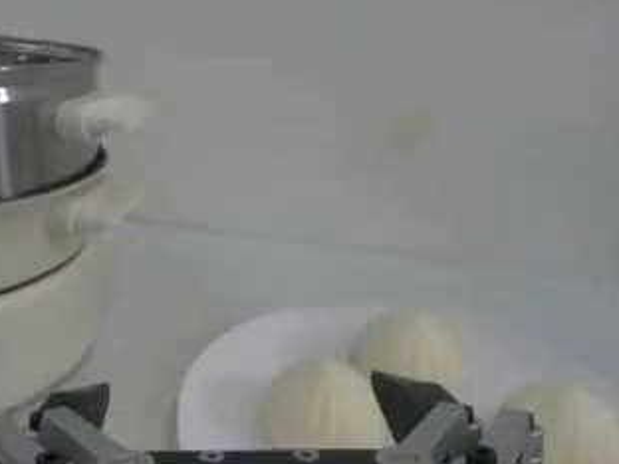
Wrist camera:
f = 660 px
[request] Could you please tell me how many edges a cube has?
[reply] A cube has twelve edges.
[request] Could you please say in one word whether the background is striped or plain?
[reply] Plain
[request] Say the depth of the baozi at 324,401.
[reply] Around 0.399 metres.
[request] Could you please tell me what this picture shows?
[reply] It shows three pale, rounded bun-like items on and around a white plate, with a stacked white and silver pot to the left and dark gripper fingers at the bottom edge.
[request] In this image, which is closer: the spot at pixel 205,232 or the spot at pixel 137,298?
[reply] The spot at pixel 137,298.
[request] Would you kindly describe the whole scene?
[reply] A white plate with pale, rounded bun-like items sits on a light surface in front of a plain, pale wall. On the left is a stacked pot with a silver upper section and white lower sections, partly cut off by the edge of the picture. Dark gripper fingers reach in along the bottom, and the image is somewhat blurry.
